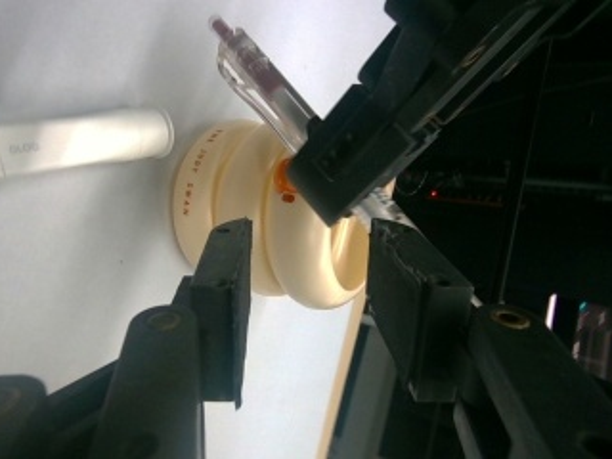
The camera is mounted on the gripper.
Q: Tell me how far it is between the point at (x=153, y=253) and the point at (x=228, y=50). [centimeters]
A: 12.9 centimeters
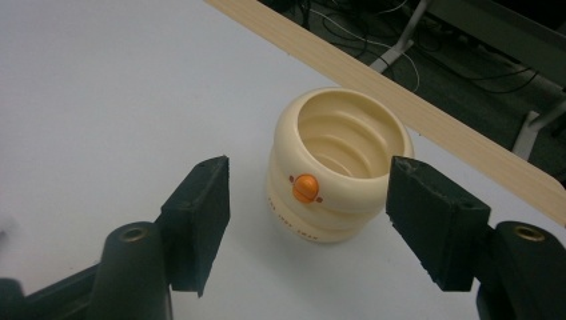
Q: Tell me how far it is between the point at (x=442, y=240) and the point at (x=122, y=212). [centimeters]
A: 24.7 centimeters
